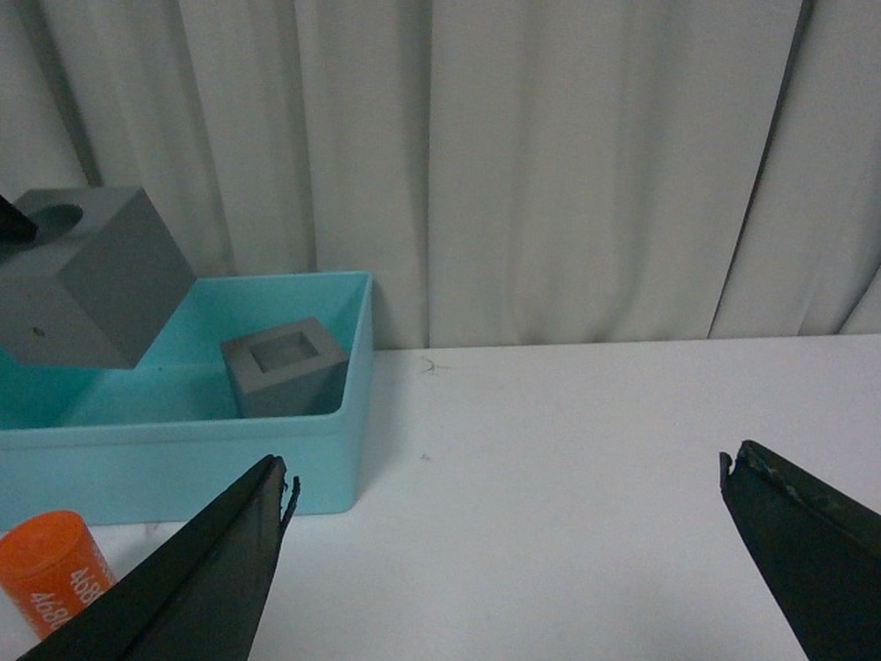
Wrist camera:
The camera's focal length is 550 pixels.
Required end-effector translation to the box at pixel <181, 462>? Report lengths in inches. Left: 7.6 inches, then down: 7.8 inches, then forward: 8.3 inches
